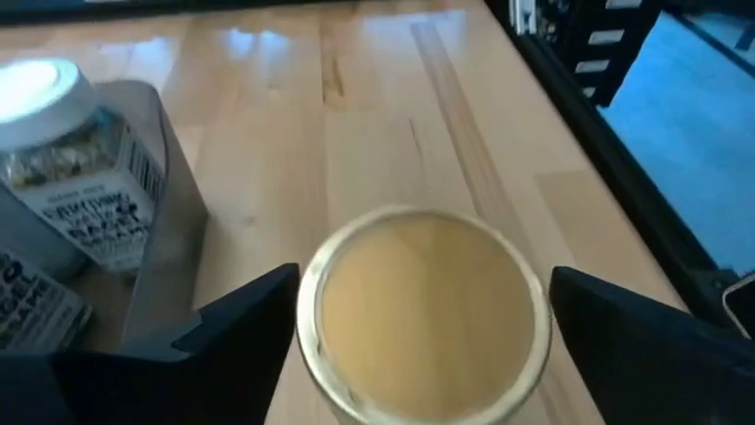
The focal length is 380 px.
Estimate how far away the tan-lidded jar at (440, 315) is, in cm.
8.6
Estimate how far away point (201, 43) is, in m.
0.383
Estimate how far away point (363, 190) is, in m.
0.257
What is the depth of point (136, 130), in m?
0.179
